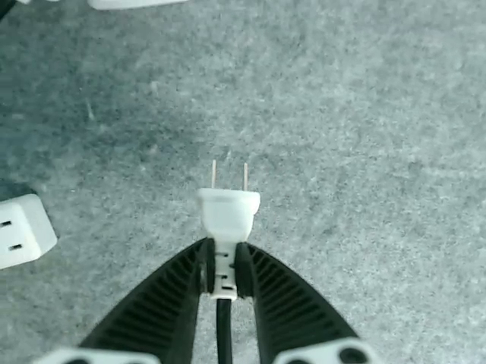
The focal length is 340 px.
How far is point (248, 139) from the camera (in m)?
0.180
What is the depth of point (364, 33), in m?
0.179
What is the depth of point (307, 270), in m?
0.193
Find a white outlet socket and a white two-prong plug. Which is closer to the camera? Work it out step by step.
White outlet socket: pixel (22, 231), depth ≈ 15.8 cm
White two-prong plug: pixel (228, 211), depth ≈ 12.9 cm
Depths: 12.9 < 15.8
Closer to the camera: white two-prong plug
